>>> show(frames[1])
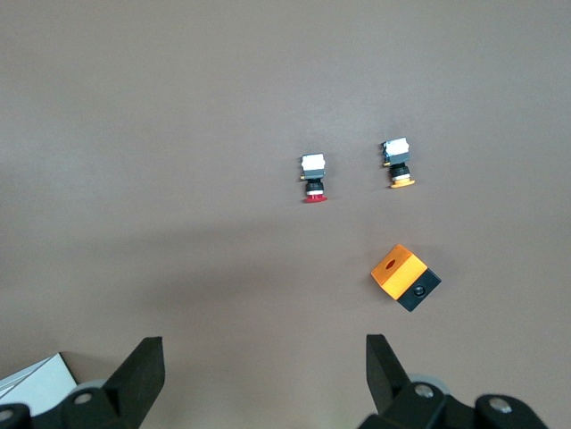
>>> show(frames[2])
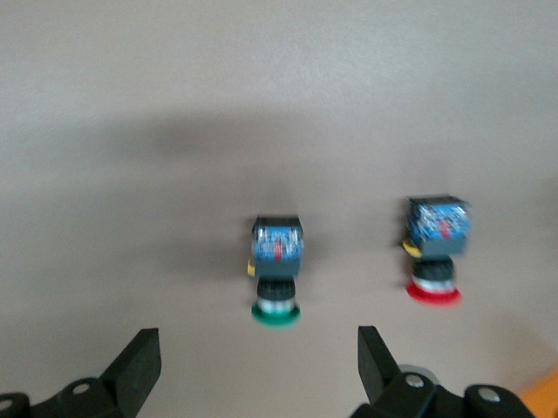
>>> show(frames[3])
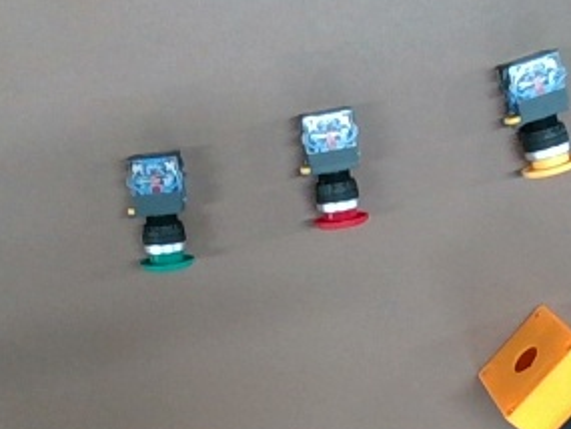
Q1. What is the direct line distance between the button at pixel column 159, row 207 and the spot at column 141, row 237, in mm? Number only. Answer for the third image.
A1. 42

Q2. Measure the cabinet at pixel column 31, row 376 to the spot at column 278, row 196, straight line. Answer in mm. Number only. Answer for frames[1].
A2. 498

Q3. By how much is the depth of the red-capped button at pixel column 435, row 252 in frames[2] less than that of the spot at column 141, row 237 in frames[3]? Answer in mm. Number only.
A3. 309

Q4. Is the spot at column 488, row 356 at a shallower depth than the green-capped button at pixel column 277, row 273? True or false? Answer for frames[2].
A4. false

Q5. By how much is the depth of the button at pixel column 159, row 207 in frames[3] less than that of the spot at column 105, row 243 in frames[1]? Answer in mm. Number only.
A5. 91

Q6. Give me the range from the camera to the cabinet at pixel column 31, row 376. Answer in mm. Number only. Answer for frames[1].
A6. 558

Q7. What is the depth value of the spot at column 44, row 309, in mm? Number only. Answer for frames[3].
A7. 553

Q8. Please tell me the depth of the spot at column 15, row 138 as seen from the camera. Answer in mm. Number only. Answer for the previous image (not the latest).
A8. 235

